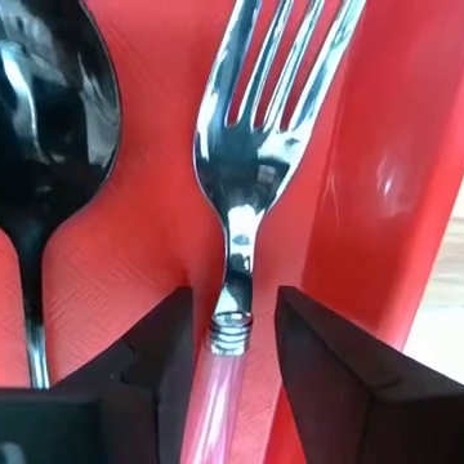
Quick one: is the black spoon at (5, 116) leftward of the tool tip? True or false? true
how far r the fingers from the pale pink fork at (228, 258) The fingertips are 1.5 cm from the pale pink fork at (228, 258).
